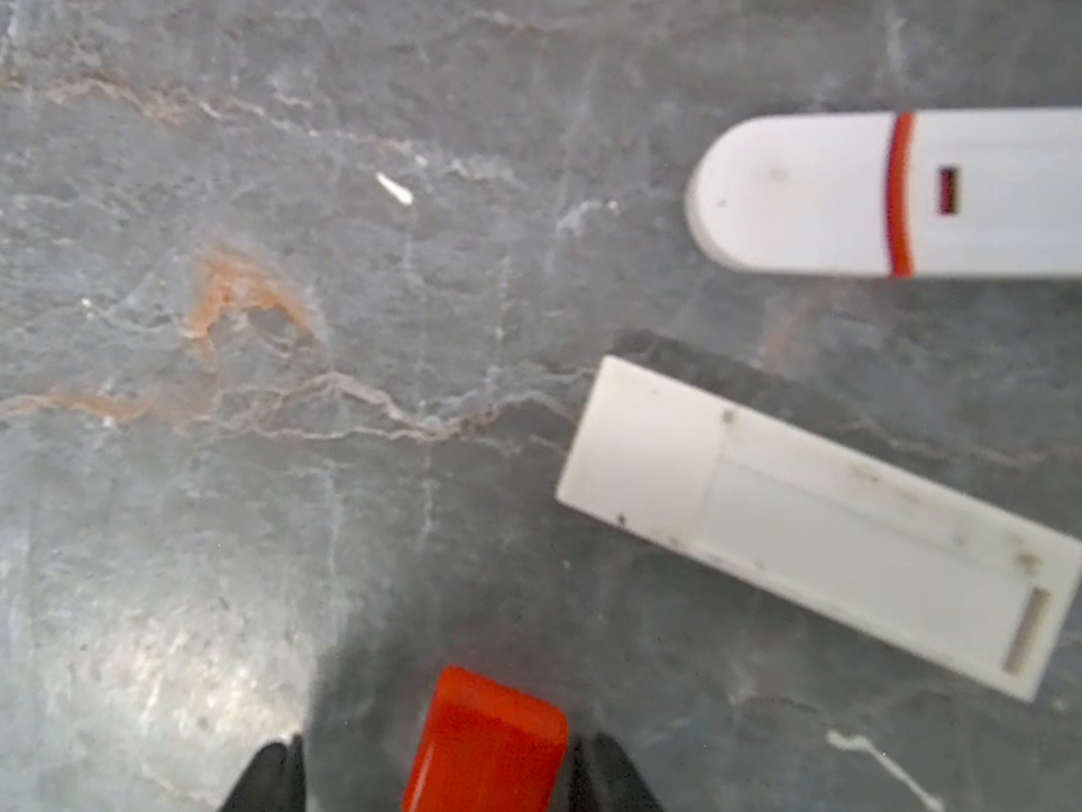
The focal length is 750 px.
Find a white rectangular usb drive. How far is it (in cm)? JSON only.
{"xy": [808, 519], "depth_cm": 8.7}
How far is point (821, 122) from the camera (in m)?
0.086
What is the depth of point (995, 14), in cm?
9.1
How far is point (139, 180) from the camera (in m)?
0.106
